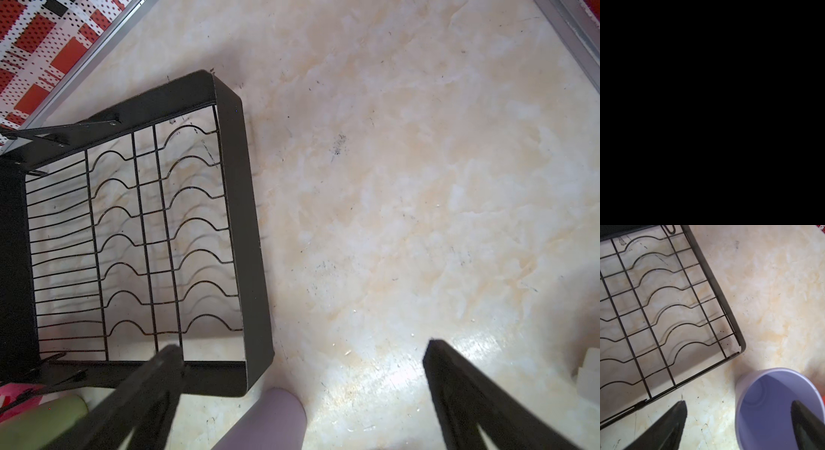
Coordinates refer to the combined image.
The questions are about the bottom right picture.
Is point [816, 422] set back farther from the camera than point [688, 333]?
No.

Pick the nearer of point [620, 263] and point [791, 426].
Going with point [791, 426].

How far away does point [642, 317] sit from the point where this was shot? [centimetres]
About 24.5 centimeters.

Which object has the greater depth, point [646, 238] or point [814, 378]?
That's point [646, 238].

